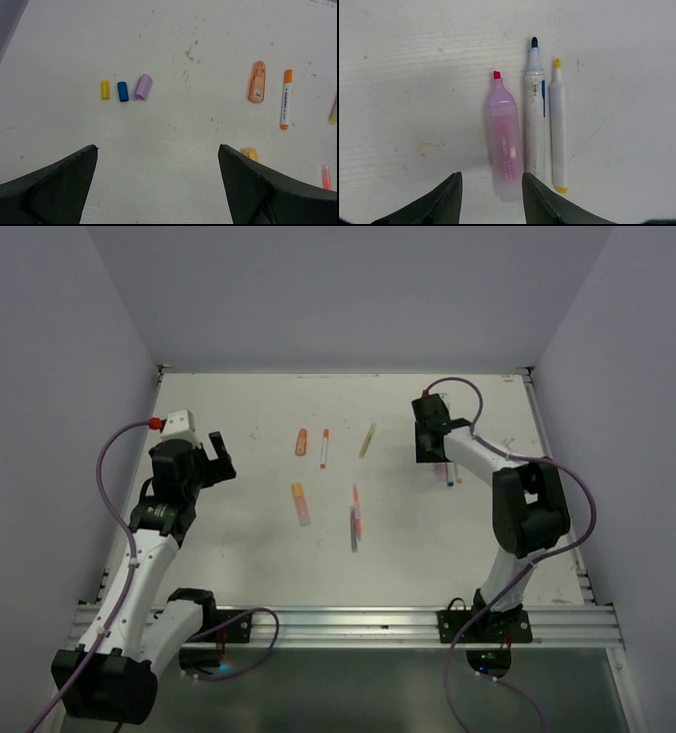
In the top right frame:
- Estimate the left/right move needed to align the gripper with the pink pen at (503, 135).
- Compared with the fingertips, the pink pen at (503, 135) sits off to the side by 0.9 centimetres to the right.
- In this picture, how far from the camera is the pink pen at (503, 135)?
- The z-distance from the camera to the pink pen at (503, 135) is 18.8 centimetres.
